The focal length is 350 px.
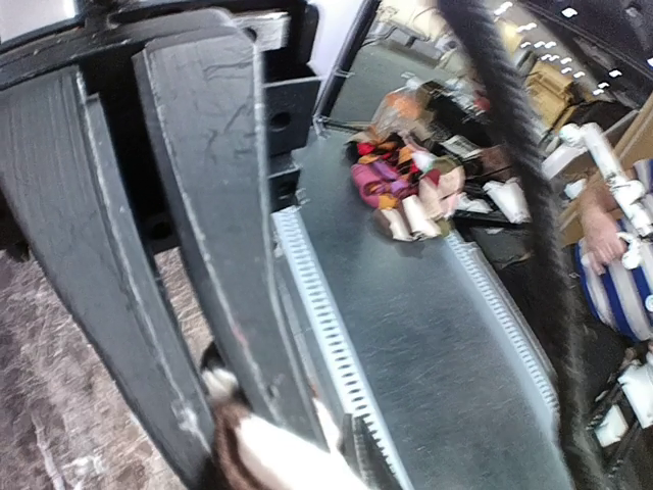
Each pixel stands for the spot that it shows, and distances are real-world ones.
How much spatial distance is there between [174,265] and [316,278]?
19.4 centimetres

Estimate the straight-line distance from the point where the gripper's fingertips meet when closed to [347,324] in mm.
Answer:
366

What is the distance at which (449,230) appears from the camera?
0.677 meters

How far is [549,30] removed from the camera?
3.616 meters

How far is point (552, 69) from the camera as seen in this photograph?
3.783m

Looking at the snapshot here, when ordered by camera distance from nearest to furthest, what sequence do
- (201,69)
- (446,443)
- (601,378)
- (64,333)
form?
1. (201,69)
2. (64,333)
3. (446,443)
4. (601,378)

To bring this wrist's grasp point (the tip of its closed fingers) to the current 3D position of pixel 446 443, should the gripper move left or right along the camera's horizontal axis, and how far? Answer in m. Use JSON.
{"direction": "right", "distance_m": 0.158}

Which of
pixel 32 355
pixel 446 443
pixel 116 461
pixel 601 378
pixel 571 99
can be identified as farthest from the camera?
pixel 571 99

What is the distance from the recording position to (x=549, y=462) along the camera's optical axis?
38.8 centimetres

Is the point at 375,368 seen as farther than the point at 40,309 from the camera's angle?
Yes

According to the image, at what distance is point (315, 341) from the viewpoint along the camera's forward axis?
41.8 cm

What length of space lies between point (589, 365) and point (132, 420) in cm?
85.4

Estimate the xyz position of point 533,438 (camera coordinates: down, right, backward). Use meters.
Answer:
(0.295, 0.332, -0.414)

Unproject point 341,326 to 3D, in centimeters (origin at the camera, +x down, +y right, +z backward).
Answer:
(10.3, 3.0, -44.6)

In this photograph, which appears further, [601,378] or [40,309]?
[601,378]

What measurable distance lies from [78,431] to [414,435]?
1.202 ft

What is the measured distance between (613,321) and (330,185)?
0.831m

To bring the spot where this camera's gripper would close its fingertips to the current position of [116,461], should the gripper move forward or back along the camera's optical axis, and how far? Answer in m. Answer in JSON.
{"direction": "forward", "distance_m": 0.148}

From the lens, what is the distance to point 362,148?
2.552 feet

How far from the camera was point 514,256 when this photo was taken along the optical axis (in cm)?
78.0

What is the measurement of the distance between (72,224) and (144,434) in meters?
0.322

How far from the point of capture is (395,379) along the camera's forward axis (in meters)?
0.418

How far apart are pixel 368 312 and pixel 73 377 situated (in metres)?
0.377

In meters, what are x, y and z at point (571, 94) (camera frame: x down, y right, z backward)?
(-1.229, 2.051, -2.127)

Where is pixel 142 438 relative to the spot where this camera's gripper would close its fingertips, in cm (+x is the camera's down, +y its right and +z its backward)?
(12.6, -16.8, -17.5)

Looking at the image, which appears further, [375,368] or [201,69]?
[375,368]

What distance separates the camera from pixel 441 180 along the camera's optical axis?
680mm
